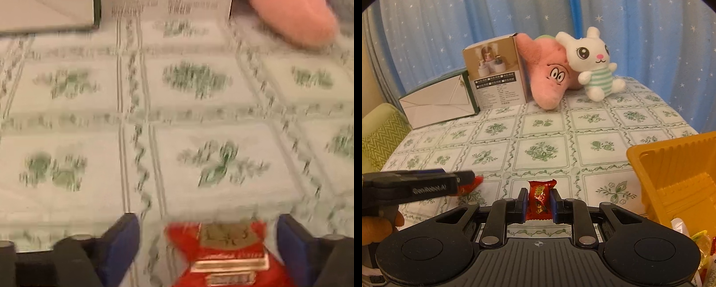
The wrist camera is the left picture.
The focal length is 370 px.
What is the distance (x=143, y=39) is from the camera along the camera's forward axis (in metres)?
0.324

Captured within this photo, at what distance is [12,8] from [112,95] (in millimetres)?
141

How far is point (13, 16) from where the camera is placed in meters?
0.303

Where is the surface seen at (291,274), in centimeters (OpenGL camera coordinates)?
(3.9, -4.5, -11.7)

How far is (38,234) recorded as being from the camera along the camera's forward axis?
0.181 m

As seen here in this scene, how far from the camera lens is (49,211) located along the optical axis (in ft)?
0.628

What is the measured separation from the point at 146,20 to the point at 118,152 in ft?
0.600

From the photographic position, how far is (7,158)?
214 millimetres

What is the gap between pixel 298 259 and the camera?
0.362ft

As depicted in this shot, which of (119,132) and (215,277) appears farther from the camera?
(119,132)

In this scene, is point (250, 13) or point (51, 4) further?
point (250, 13)

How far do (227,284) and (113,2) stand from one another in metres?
0.293

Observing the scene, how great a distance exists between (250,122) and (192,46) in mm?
107

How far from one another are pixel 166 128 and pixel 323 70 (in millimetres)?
166

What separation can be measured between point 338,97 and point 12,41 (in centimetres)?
29.5

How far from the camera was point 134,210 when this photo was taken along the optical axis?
0.196 meters

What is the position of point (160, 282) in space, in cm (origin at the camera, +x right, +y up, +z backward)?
(-0.9, -6.7, -16.9)

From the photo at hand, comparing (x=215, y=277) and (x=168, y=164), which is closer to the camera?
(x=215, y=277)

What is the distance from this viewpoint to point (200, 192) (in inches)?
8.22

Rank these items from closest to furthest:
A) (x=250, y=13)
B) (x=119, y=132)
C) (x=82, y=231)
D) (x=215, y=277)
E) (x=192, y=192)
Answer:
(x=215, y=277) → (x=82, y=231) → (x=192, y=192) → (x=119, y=132) → (x=250, y=13)

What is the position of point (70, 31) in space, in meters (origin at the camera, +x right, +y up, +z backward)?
(-0.102, 0.104, -0.326)

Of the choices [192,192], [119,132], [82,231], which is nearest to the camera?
[82,231]

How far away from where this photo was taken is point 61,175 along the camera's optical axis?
0.209 m
